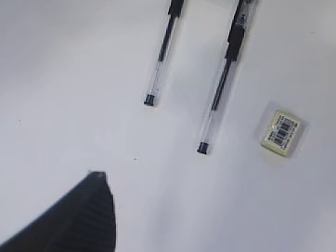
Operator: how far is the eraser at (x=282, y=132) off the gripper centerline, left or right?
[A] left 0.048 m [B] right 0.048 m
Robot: [B]
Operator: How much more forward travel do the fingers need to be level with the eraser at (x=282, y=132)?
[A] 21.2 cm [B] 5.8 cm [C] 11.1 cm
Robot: [A]
